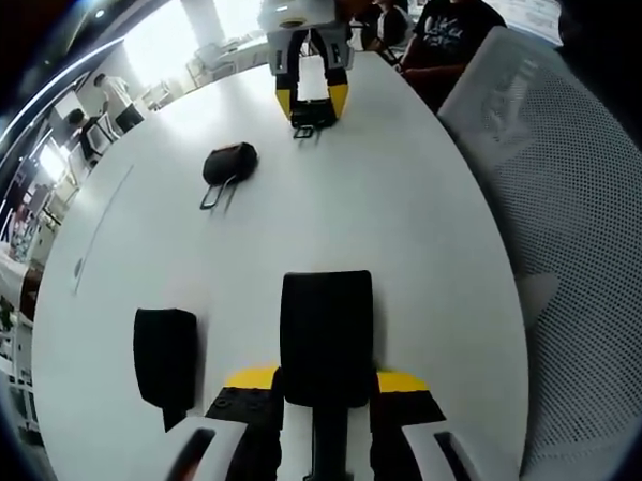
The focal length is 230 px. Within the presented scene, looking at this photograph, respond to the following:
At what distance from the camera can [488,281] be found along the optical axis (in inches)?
5.49

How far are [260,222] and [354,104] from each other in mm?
233

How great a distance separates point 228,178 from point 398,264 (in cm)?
17.6

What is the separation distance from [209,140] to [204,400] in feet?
1.115

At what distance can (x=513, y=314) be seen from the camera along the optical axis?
122 mm

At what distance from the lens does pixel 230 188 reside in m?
0.227

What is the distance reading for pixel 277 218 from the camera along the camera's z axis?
0.638ft

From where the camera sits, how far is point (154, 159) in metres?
0.325

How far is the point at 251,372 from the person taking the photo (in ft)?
0.293

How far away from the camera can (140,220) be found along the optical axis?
0.237 m

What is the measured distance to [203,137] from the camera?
31.4 centimetres

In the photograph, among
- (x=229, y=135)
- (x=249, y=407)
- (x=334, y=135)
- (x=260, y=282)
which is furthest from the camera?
(x=229, y=135)

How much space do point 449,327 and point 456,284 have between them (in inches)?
1.29

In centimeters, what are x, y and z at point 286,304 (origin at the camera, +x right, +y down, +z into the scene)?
(-1.8, 3.4, 11.7)

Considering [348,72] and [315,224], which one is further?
[348,72]

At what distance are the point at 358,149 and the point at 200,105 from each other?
0.459m

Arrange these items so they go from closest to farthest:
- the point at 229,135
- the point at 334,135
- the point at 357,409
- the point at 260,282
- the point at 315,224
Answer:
the point at 357,409 < the point at 260,282 < the point at 315,224 < the point at 334,135 < the point at 229,135

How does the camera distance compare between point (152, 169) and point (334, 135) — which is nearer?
point (334, 135)

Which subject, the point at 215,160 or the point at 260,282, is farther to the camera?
the point at 215,160

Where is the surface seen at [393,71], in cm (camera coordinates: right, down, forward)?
(15.6, -37.6, 37.6)

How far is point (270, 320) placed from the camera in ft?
0.489

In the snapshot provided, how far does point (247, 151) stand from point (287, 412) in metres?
0.239

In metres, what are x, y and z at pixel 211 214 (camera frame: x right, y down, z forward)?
(-0.111, -0.028, 0.212)
